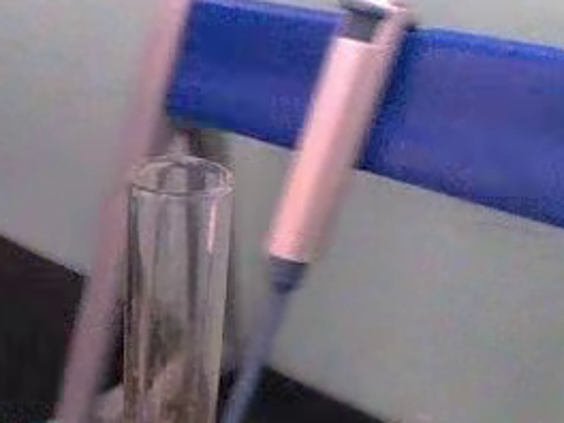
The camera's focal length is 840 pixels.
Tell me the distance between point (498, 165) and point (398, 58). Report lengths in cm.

Close to 6.5 cm.

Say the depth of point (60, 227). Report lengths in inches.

Estimated at 28.7 in.

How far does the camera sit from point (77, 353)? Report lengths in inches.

Depth: 18.9 in.

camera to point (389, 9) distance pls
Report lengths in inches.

14.5 in.

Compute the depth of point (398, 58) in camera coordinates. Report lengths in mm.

Somewhere near 388 mm.

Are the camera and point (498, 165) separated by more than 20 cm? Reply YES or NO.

YES

